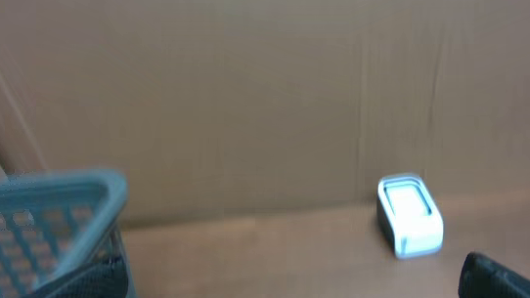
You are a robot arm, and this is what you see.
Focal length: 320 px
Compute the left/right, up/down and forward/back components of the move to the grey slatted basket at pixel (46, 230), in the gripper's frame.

Left 0.301 m, down 0.180 m and forward 0.239 m

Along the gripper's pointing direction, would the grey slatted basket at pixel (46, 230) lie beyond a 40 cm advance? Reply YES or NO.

NO

